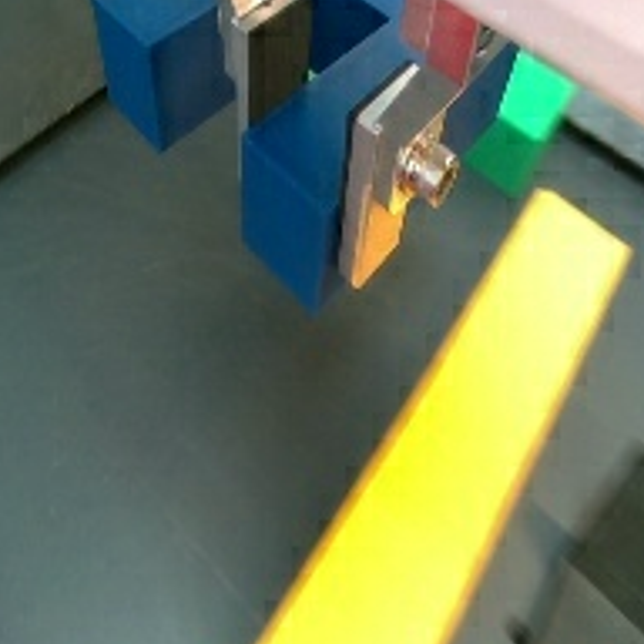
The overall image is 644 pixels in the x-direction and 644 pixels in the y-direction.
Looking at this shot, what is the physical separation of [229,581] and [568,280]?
0.153 metres

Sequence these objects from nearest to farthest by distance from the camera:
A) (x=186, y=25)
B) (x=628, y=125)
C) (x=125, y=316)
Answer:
1. (x=186, y=25)
2. (x=125, y=316)
3. (x=628, y=125)

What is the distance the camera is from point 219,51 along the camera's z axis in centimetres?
18.1

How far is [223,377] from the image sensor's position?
0.216m

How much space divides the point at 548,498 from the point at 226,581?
126mm

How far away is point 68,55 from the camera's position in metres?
0.260

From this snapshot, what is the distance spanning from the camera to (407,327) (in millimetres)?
238

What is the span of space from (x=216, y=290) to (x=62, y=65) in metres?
0.126

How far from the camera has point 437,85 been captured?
114mm

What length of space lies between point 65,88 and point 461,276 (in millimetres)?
212

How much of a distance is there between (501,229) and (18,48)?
0.815 ft

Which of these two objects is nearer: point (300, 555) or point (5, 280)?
point (300, 555)

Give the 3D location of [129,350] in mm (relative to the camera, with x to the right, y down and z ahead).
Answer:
(-81, 9, 216)

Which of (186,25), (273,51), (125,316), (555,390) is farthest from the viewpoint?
(125,316)

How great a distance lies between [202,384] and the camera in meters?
0.214

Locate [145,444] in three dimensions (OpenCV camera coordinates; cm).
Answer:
(-6.8, 3.6, 20.0)

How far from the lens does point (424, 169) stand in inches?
4.58

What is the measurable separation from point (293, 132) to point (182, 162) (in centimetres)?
14.1

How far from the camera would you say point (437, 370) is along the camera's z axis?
0.611 feet

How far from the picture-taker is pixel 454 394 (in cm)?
18.2

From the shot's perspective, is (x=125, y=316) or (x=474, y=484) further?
(x=125, y=316)

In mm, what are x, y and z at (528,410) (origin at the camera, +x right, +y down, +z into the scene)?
(69, 22, 183)

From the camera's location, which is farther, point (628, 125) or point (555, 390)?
point (628, 125)
